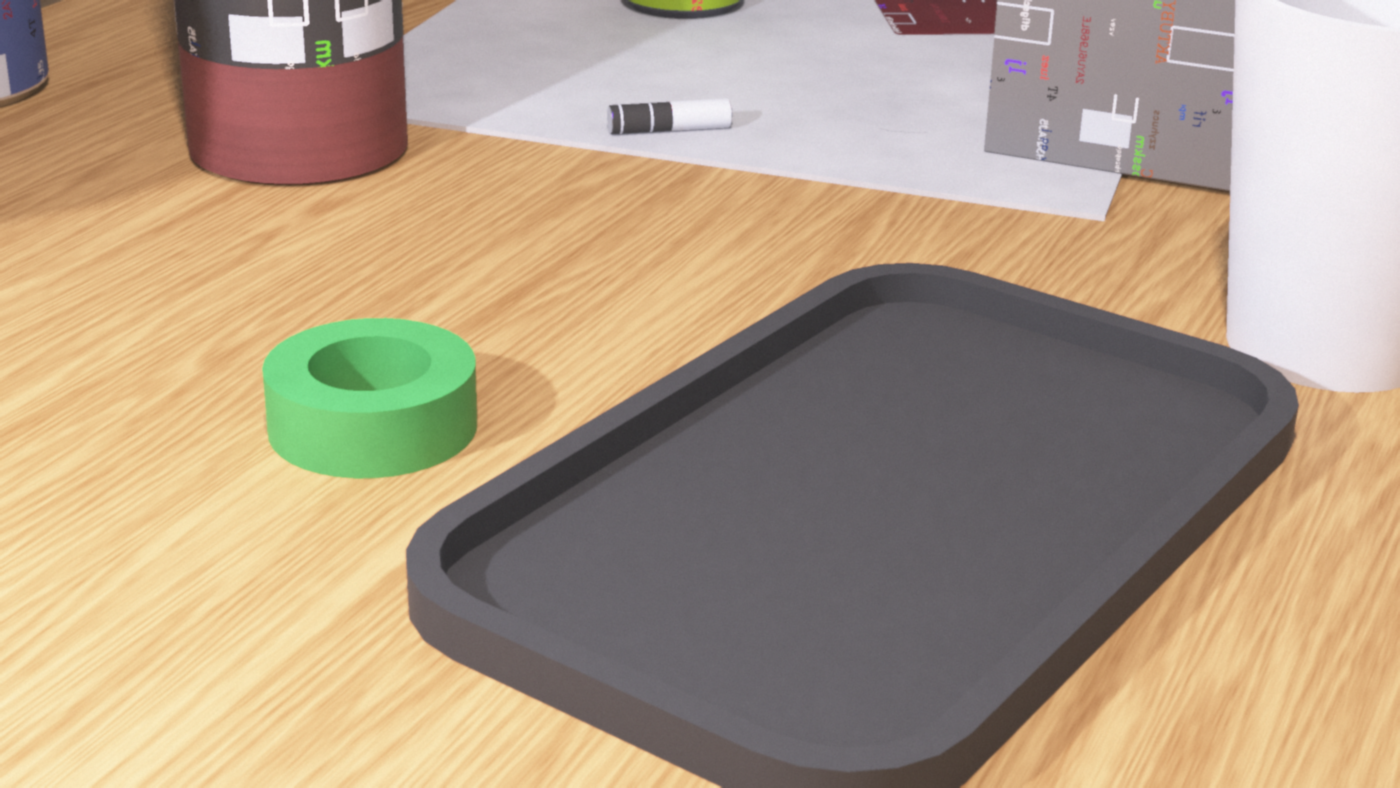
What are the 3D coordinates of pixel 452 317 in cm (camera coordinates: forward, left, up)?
(60.7, 7.3, 2.3)

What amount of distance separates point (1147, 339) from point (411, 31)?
382 millimetres

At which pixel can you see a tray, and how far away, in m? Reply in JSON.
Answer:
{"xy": [853, 529], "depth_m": 0.500}

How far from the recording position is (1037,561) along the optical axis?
489 millimetres

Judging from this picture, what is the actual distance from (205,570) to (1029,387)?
0.228 m

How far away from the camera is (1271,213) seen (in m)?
0.563

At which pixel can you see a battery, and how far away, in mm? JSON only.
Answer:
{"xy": [669, 116], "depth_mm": 738}

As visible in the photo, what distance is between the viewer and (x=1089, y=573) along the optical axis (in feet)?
1.590

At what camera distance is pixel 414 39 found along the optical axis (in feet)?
2.731

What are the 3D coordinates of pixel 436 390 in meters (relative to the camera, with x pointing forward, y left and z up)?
(0.525, 0.067, 0.001)

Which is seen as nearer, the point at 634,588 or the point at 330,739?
the point at 330,739

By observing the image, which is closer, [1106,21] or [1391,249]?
[1391,249]

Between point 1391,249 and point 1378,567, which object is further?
point 1391,249

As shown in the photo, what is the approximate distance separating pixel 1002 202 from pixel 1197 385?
0.140m

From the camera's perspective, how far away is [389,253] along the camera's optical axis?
647mm

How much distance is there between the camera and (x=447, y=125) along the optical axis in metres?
0.747

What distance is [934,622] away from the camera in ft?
1.525

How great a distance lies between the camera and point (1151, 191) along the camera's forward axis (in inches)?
27.94

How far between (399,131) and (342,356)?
182 mm
